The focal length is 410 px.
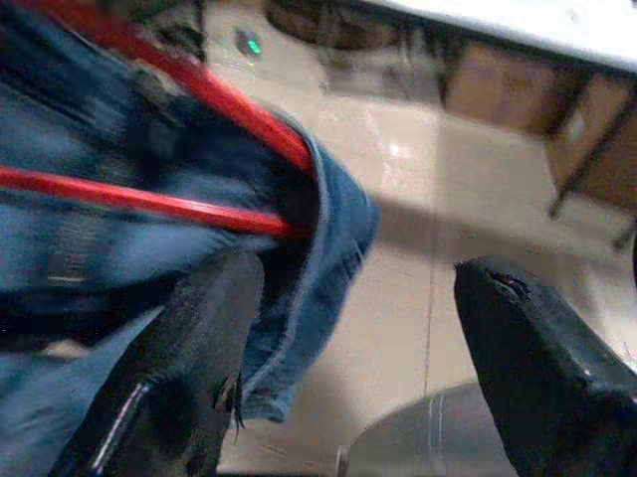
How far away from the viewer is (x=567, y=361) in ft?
0.202

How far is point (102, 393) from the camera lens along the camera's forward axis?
0.060 m

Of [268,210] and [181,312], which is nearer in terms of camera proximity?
[181,312]

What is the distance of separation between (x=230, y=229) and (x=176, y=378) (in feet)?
0.305

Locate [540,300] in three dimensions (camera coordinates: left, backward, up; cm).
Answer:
(-4.0, -7.2, -1.1)

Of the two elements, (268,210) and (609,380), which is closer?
(609,380)

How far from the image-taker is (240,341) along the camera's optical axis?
85 mm

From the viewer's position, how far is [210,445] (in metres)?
0.073

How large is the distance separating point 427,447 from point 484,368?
0.938 ft

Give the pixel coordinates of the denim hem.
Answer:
(318, 248)

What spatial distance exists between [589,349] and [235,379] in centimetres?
6.4

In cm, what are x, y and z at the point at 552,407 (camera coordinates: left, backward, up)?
(-3.7, -6.4, -2.7)

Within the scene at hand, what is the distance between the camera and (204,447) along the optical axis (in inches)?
2.80

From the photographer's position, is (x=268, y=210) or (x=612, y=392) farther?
(x=268, y=210)

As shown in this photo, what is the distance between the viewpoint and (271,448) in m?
0.784

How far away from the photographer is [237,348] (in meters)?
0.082

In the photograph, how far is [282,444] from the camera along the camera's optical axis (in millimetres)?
795
